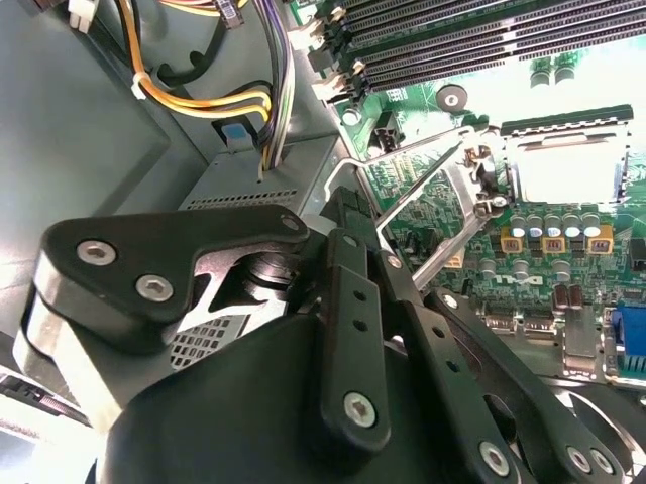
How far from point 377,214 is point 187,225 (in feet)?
0.50

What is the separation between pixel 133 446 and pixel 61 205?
0.531 ft

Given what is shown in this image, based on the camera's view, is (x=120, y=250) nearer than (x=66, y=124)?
Yes

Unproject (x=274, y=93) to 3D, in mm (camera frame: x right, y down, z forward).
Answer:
(-20, -61, 165)

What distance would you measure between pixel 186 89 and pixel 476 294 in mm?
209

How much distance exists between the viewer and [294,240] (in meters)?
0.11

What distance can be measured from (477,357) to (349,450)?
2.39 inches

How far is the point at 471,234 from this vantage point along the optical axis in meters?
0.20

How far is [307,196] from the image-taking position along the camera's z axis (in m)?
0.17

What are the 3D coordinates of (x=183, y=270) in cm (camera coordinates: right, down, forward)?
(-2.8, 0.6, 8.1)

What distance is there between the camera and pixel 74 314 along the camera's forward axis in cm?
7.0

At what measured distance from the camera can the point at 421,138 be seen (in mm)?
174

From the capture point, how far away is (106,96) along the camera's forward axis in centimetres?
19.6

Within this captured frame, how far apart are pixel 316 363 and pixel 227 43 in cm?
16.2

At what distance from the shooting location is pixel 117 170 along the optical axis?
0.662ft

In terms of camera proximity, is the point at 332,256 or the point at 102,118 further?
the point at 102,118

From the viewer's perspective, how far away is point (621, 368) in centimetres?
20.8

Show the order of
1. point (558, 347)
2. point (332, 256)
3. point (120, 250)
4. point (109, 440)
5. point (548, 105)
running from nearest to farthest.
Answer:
point (109, 440) < point (120, 250) < point (332, 256) < point (548, 105) < point (558, 347)

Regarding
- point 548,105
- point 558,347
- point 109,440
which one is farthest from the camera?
point 558,347

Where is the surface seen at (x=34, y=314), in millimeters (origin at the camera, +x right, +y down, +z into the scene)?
(-54, 14, 75)

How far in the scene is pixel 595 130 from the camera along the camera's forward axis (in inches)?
5.55

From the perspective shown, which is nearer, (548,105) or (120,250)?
(120,250)

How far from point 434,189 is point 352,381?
5.72 inches
